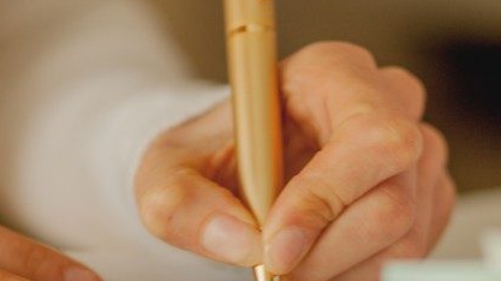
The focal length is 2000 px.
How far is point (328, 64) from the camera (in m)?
0.609
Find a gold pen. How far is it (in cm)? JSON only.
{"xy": [251, 35], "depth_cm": 57.7}
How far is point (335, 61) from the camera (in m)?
0.611
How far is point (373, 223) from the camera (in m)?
0.567
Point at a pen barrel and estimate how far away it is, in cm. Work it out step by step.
Location: (256, 115)
Opposite edges: (251, 27), (263, 221)
Size in the image = √((263 − 251)² + (221 − 27)²) = 194 px
Real size ≈ 5.6 cm
Distance from the camera = focal length × real size / size in the image = 2000 × 5.6 / 194 = 57.7 cm
